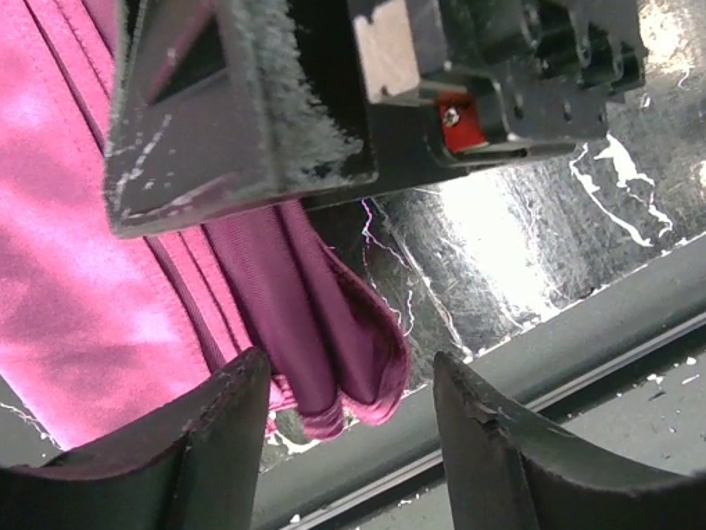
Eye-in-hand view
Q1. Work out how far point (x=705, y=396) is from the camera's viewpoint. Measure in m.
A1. 0.209 meters

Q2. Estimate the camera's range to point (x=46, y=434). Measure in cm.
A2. 21.9 centimeters

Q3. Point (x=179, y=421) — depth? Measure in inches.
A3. 3.6 inches

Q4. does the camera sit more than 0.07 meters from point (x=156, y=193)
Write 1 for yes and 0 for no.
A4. 1

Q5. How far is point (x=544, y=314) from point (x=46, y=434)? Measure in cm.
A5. 20.6 centimeters

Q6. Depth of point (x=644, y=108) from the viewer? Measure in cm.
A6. 18.0 centimeters

